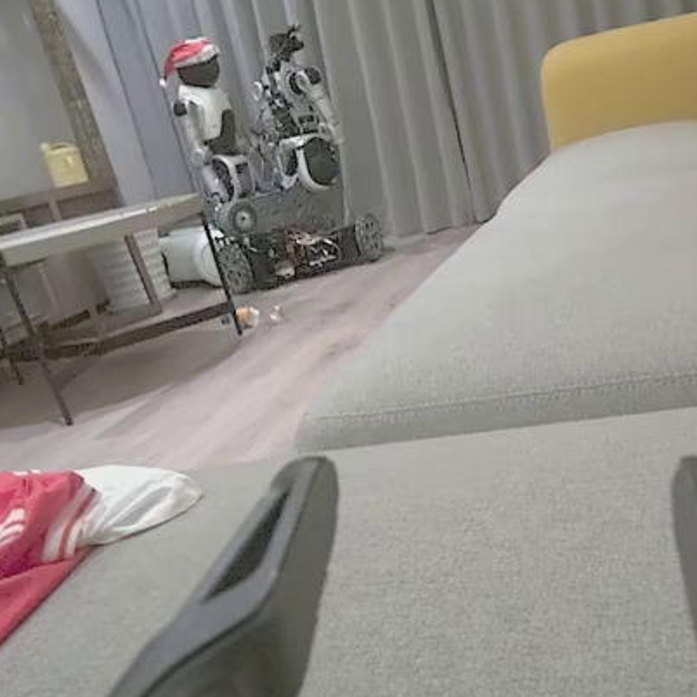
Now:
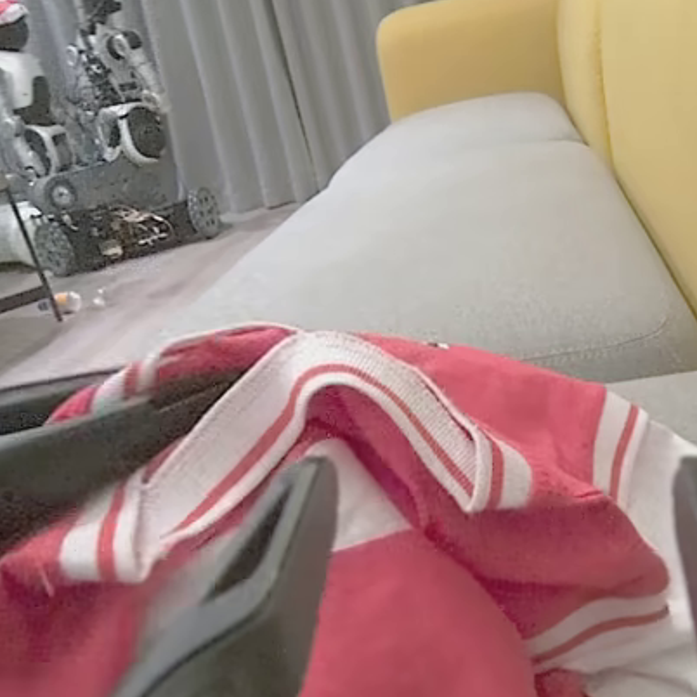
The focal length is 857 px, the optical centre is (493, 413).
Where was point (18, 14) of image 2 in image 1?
[211, 54]
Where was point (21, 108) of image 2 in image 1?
[210, 139]
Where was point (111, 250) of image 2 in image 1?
[284, 271]
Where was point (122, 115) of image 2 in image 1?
[300, 145]
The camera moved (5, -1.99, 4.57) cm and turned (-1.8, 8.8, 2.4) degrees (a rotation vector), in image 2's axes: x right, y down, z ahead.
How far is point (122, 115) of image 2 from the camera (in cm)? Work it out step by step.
Same point in image 1: (300, 145)
Lens distortion: small
Without the rotation = (300, 145) rotated by (1.8, -8.8, -2.4) degrees = (140, 113)
Parallax in x = 140 - 122 = 18 px
Pixels from centre = 140 - 493 = -353 px
Depth = (focal length * move right - pixels from centre * move ahead) / parallax = (857 * 5 - (-353) * 4.57) / 18 = (4285 - (-1613.21)) / 18 = 5898.21 / 18 = 327.7 cm
